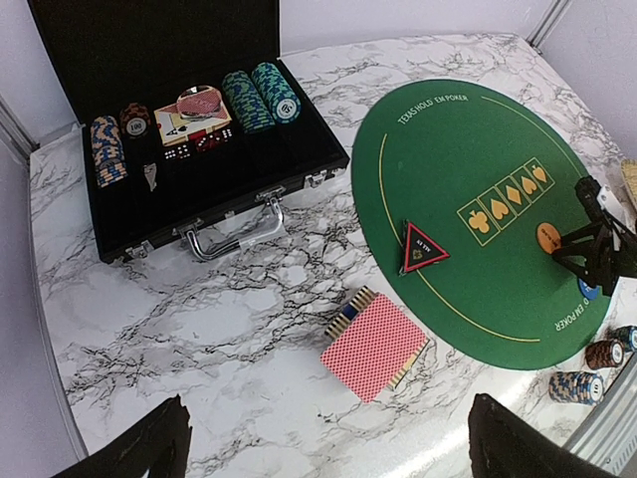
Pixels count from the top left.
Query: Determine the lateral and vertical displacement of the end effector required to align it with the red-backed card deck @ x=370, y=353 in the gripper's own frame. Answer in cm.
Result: You'd move 4.1 cm to the right and 12.5 cm down.
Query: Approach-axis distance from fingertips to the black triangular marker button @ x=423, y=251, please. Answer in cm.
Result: Around 27.0 cm forward.
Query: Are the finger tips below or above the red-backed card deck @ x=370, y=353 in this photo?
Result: The finger tips appear below the red-backed card deck @ x=370, y=353 in the photo.
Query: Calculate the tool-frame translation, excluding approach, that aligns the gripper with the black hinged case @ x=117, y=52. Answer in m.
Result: The alignment correction needed for the black hinged case @ x=117, y=52 in the gripper frame is 0.245 m to the left and 0.170 m up.
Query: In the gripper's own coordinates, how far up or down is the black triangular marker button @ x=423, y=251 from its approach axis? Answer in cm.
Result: Move the gripper 7.2 cm down.
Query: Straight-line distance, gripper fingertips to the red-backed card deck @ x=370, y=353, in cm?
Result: 21.1 cm.
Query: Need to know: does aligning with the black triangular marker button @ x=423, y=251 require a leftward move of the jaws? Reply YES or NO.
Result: NO
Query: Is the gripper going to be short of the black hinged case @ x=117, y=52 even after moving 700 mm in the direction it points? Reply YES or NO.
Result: NO
